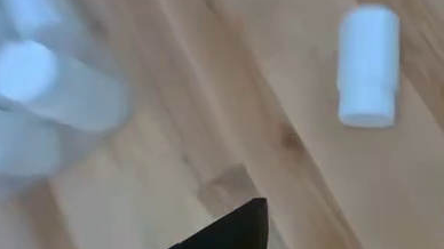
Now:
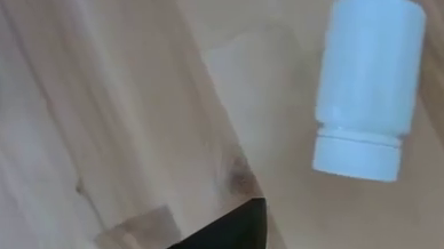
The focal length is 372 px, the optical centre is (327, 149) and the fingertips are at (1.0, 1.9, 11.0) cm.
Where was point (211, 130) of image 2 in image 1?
[268, 110]
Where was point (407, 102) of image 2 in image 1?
[393, 69]
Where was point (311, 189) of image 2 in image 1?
[339, 140]
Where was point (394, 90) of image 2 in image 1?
[383, 62]
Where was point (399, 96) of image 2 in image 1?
[388, 66]
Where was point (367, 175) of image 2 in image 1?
[375, 123]
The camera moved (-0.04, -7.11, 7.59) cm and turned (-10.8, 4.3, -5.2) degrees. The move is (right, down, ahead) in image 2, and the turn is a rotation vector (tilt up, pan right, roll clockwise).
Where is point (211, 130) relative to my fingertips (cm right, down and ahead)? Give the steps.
In image 1: (268, 110)
Lens distortion: small
Corrected for the turn = (268, 110) rotated by (10.8, -4.3, 5.2) degrees = (243, 29)
Shift in y = 29 - 130 = -101 px
Pixels from centre = 29 - 149 = -120 px
Depth = (focal length · move down - pixels from centre · move ahead) / shift = (372 · (-7.11) - (-120) · 7.59) / (-101) = (-2644.92 - (-910.8)) / (-101) = -1734.12 / (-101) = 17.2 cm
Right of the camera = (x - centre x) · depth / focal length = (211 - 327) · 17.2 / 372 = -5.4 cm
Down from the camera = (y - centre y) · depth / focal length = (130 - 149) · 17.2 / 372 = -0.9 cm
From the fingertips = (right, down, depth) - fingertips = (-5.4, -0.9, 17.2) - (1.0, 1.9, 11.0) = (-6.4, -2.8, 6.2) cm
If I closed now, would that point be between the fingertips? no
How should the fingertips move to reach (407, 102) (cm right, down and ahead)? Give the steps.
In image 1: (393, 69)
Lens distortion: small
Corrected for the turn = (393, 69) rotated by (10.8, -4.3, 5.2) degrees = (378, -1)
Shift in y = -1 - 102 = -103 px
Pixels from centre = -1 - 149 = -150 px
Depth = (focal length · move down - pixels from centre · move ahead) / shift = (372 · (-7.11) - (-150) · 7.59) / (-103) = (-2644.92 - (-1138.5)) / (-103) = -1506.42 / (-103) = 14.6 cm
Right of the camera = (x - centre x) · depth / focal length = (407 - 327) · 14.6 / 372 = 3.1 cm
Down from the camera = (y - centre y) · depth / focal length = (102 - 149) · 14.6 / 372 = -1.8 cm
From the fingertips = (right, down, depth) - fingertips = (3.1, -1.8, 14.6) - (1.0, 1.9, 11.0) = (2.1, -3.7, 3.6) cm
If I closed now, would that point be between the fingertips? no
